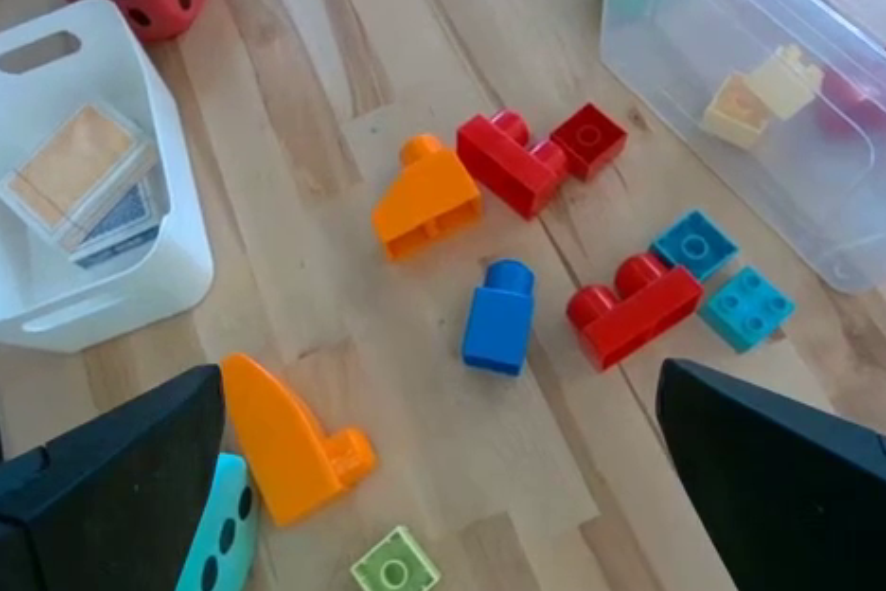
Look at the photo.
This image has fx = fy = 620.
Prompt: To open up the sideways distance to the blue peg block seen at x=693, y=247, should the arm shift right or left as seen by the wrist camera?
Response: left

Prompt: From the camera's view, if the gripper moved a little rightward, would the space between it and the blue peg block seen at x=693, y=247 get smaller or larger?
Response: smaller

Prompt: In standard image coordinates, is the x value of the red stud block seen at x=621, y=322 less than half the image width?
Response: no

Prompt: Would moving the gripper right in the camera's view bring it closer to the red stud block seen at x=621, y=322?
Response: yes

